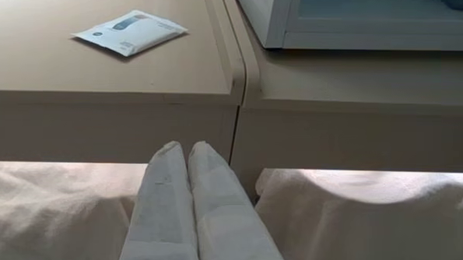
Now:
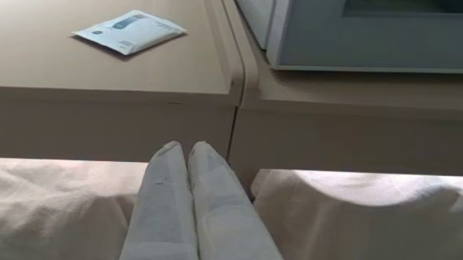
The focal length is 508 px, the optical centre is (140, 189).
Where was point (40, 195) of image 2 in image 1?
[43, 198]
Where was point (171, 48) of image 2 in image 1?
[172, 48]
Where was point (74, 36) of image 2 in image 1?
[74, 37]
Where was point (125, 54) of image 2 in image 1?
[126, 56]
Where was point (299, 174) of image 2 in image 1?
[304, 173]
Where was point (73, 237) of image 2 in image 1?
[77, 238]
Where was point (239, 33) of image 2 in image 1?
[240, 32]
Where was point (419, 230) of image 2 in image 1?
[425, 227]
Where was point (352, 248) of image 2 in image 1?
[358, 246]
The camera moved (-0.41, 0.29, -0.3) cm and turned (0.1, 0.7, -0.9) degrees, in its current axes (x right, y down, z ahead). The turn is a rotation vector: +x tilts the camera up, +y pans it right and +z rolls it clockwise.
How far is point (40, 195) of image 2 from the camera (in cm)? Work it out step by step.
In image 1: (43, 198)
Lens distortion: small
Without the rotation = (43, 198) rotated by (-0.1, -0.7, 0.9) degrees = (36, 197)
Parallax in x = 36 − 40 = -4 px, too small to triangulate
Depth ≈ 86.9 cm
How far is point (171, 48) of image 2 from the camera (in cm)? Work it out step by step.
In image 1: (172, 48)
Lens distortion: small
Without the rotation = (172, 48) rotated by (-0.1, -0.7, 0.9) degrees = (168, 50)
Parallax in x = 168 − 171 = -3 px, too small to triangulate
Depth ≈ 64.1 cm
